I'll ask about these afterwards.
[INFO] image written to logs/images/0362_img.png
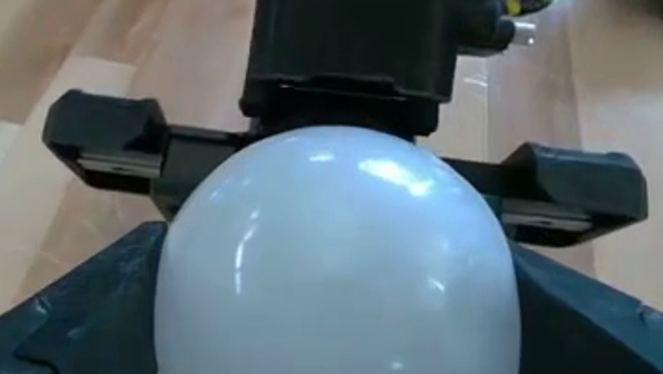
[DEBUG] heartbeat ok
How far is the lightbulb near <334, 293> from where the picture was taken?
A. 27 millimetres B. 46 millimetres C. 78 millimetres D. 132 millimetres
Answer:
C.
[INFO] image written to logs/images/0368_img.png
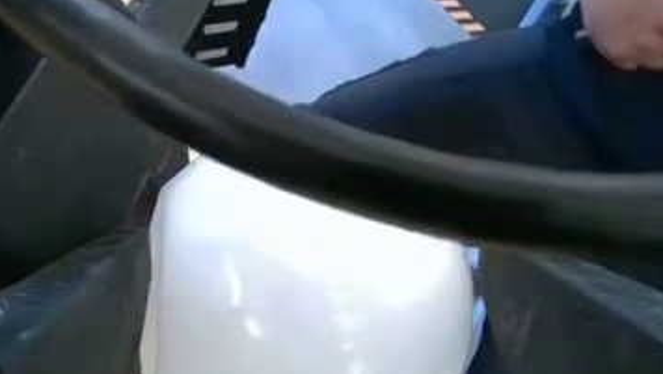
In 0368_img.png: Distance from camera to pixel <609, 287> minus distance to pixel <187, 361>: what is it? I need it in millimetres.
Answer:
-21 millimetres
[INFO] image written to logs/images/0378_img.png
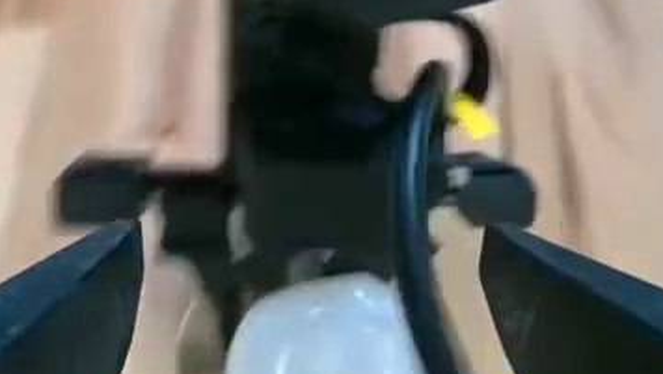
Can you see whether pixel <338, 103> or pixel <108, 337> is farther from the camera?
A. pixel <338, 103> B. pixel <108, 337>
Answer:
A.
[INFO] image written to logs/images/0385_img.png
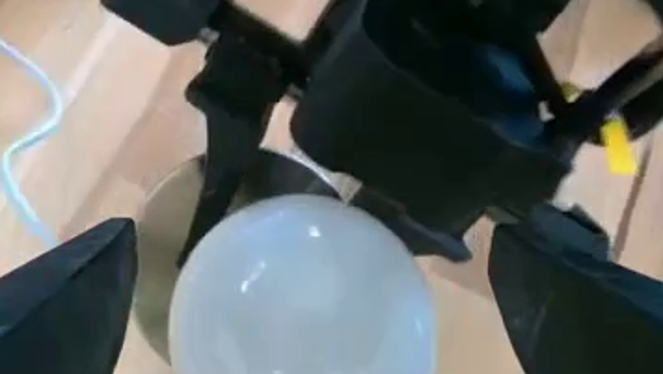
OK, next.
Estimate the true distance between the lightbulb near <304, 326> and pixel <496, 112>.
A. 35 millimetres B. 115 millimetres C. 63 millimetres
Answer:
C.
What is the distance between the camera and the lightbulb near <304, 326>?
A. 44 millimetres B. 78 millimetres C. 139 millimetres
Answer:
C.
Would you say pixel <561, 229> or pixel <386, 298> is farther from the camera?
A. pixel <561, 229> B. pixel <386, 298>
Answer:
A.
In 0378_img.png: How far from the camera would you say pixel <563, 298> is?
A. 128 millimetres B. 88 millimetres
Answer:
B.
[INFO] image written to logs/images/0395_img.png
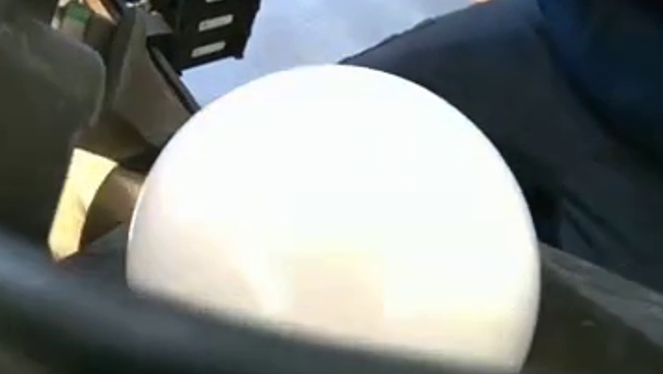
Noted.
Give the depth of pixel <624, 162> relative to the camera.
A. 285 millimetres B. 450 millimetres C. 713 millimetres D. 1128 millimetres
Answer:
B.
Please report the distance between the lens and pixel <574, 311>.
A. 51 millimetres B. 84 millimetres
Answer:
B.
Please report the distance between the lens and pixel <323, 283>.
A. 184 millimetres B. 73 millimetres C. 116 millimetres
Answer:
B.
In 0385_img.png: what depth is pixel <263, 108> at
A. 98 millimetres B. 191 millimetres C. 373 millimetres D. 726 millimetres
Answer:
B.
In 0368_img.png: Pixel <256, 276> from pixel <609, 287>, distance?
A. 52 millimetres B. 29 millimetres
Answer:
A.
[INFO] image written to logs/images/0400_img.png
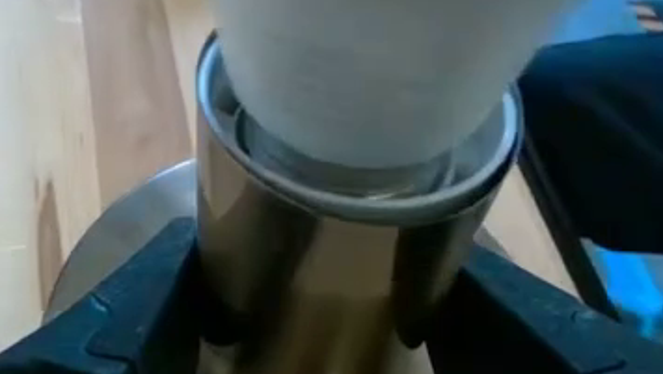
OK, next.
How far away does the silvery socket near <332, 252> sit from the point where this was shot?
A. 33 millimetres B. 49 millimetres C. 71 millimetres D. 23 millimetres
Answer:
C.
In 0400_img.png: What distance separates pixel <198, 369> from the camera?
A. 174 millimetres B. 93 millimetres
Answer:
B.
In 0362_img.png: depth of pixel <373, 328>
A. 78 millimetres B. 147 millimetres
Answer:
A.
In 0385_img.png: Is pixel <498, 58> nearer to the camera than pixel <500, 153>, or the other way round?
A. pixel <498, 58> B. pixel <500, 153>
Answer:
B.
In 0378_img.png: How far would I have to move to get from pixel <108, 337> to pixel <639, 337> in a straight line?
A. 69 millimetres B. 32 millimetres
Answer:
A.
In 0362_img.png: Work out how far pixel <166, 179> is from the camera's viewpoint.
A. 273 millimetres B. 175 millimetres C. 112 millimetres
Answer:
B.
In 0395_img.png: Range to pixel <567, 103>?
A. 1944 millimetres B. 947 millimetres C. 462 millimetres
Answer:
C.
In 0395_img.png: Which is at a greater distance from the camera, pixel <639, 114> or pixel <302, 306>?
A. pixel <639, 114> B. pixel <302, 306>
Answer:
A.
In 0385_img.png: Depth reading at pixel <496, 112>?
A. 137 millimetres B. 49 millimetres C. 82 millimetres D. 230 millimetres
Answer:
A.
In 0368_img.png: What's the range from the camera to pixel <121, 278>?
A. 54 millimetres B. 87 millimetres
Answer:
B.
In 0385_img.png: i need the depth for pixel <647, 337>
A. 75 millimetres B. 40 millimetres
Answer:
A.
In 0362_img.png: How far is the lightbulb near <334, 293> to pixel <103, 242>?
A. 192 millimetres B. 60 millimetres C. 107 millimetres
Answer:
A.
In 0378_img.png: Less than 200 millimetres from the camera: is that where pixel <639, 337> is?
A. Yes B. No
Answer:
A.
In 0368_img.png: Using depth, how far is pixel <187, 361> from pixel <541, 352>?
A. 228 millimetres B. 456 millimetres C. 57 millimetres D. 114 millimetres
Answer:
C.
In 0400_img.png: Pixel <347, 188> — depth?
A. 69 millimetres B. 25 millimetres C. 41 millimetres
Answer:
A.
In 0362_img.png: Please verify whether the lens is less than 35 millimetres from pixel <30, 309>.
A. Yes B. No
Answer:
B.
